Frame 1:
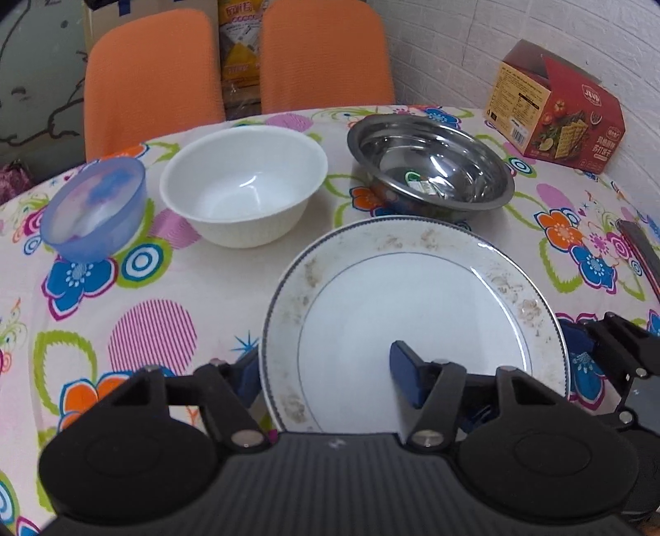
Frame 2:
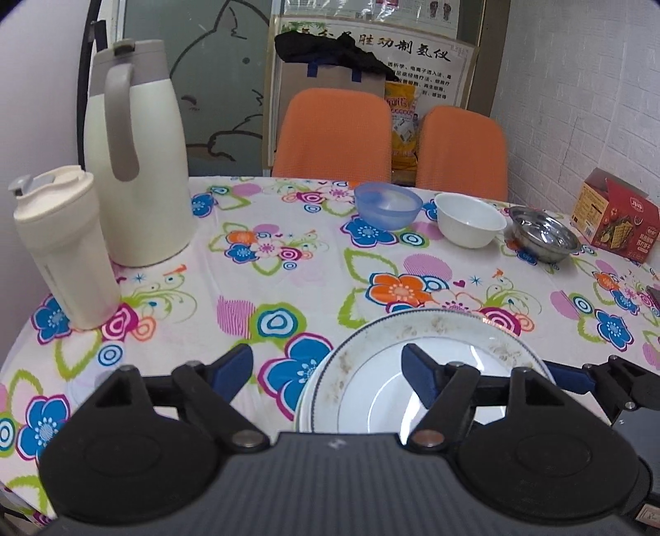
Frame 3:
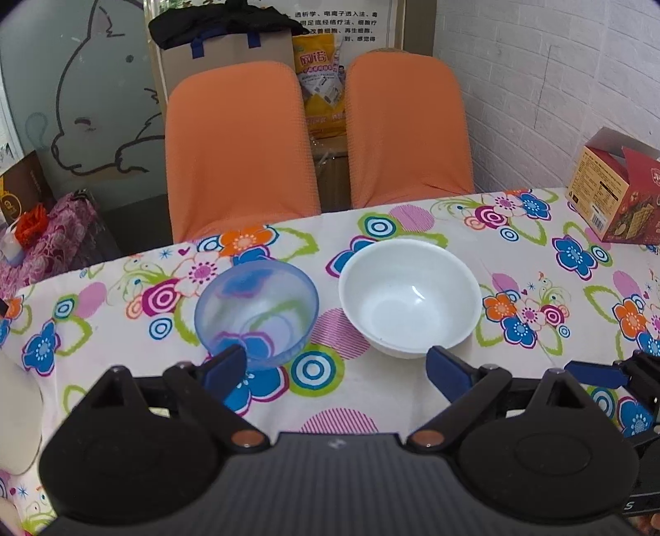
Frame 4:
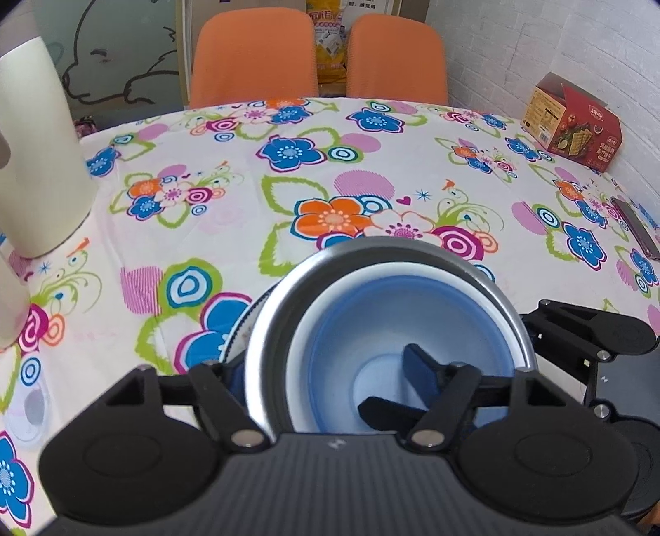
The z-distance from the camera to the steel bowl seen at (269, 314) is 119 mm.
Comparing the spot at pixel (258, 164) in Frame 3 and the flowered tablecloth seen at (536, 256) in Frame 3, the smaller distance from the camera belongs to the flowered tablecloth seen at (536, 256) in Frame 3.
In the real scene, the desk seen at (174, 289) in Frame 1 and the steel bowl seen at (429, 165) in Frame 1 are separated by 237 mm, point to point.
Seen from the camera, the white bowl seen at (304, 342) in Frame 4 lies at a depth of 117 mm.
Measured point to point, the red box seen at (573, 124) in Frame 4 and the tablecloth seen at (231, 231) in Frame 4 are 653 mm apart.
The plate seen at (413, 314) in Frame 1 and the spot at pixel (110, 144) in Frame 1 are 778 mm apart.
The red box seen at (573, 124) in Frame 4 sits 433 mm from the camera.
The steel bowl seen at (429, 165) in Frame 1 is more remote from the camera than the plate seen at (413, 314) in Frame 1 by 90 mm.
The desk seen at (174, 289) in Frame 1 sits 180 mm from the camera.
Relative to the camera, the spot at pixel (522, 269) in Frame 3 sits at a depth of 313 mm.
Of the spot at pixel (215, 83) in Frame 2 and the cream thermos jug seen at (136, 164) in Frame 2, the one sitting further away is the spot at pixel (215, 83) in Frame 2.
